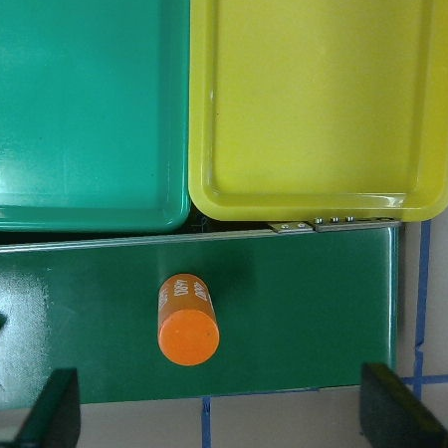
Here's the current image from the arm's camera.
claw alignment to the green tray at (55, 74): Left by 136 mm, up by 156 mm.
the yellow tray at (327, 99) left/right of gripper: Right.
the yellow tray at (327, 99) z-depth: 465 mm.
